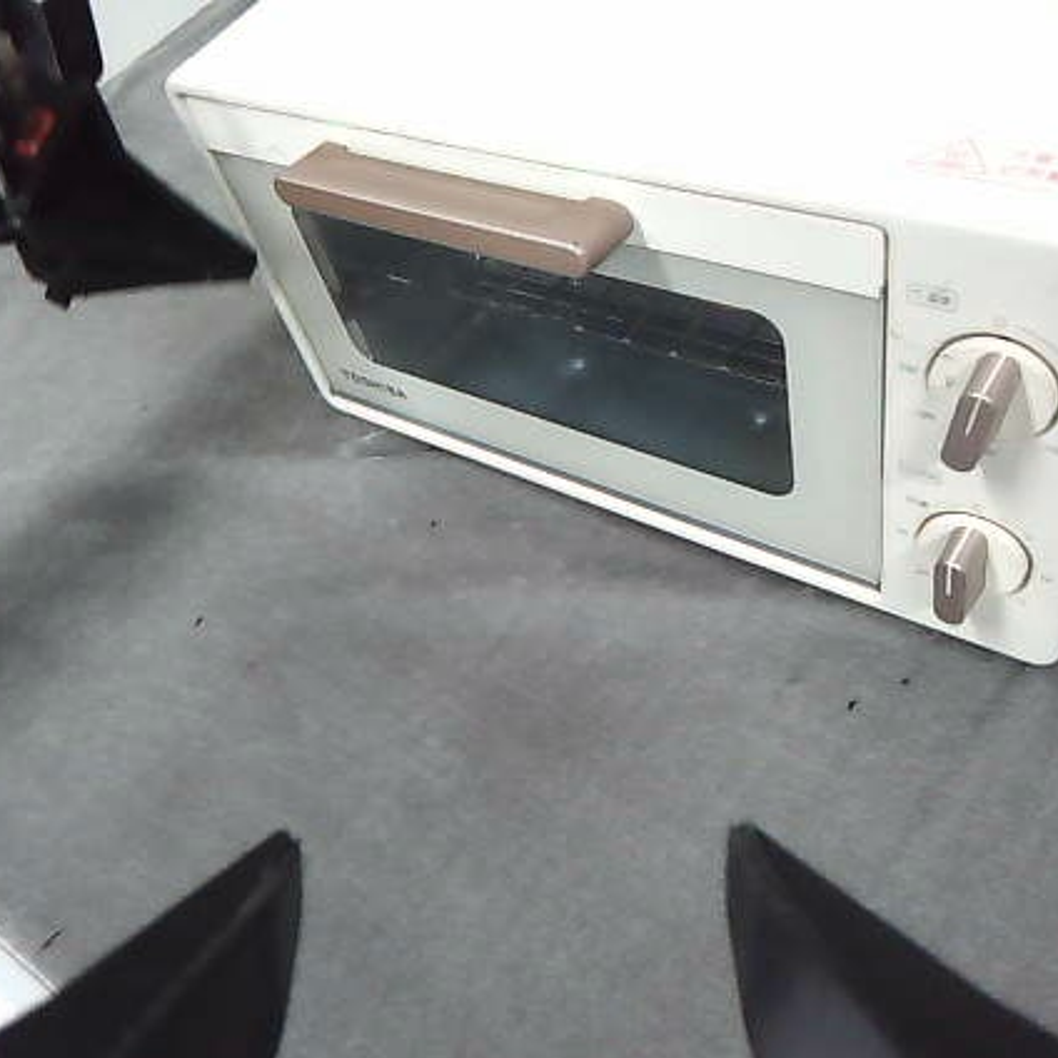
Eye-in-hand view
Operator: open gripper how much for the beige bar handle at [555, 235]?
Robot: The real width of the beige bar handle at [555, 235] is roughly 2.4cm.
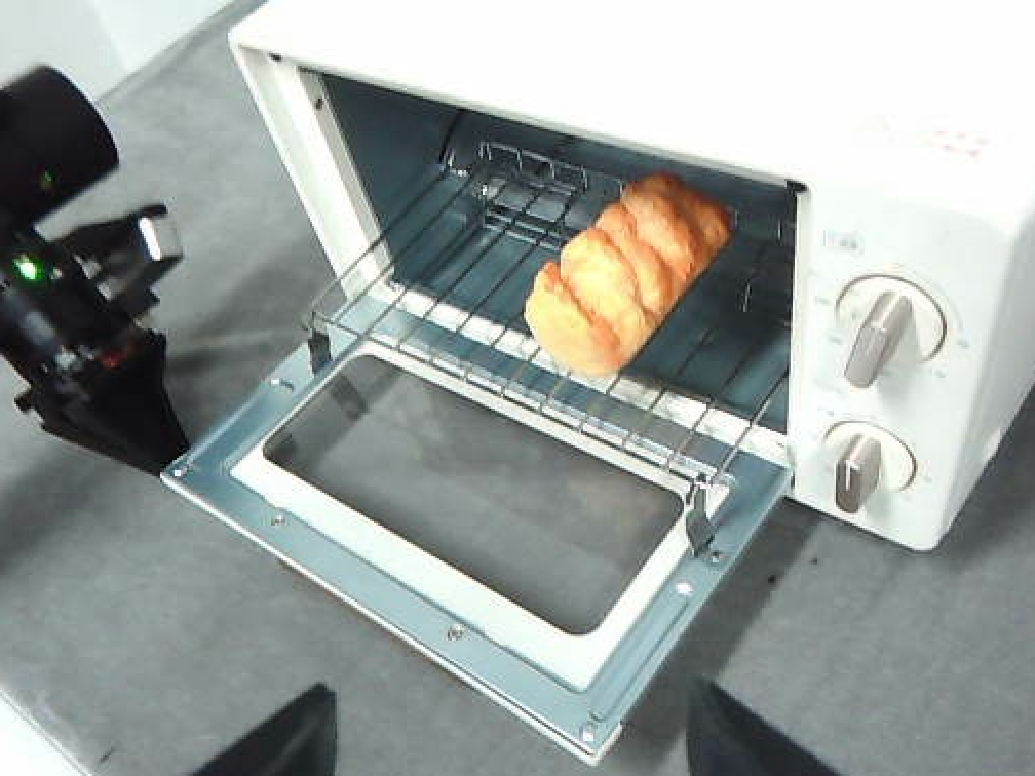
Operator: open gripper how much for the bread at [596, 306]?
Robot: The real width of the bread at [596, 306] is roughly 5.2cm.
